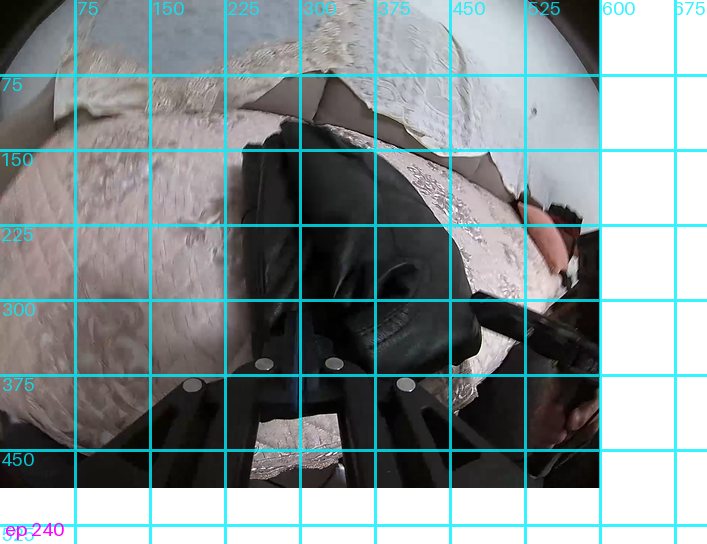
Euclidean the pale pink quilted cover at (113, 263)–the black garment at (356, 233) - 191 mm
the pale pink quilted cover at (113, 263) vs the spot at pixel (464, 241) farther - The spot at pixel (464, 241)
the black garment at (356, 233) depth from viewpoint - 130 mm
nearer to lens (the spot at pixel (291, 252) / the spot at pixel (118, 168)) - The spot at pixel (291, 252)
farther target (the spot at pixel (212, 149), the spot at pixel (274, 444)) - The spot at pixel (212, 149)
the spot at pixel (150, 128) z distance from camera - 306 mm
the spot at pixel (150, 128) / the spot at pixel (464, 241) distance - 612 mm
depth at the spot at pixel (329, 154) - 163 mm
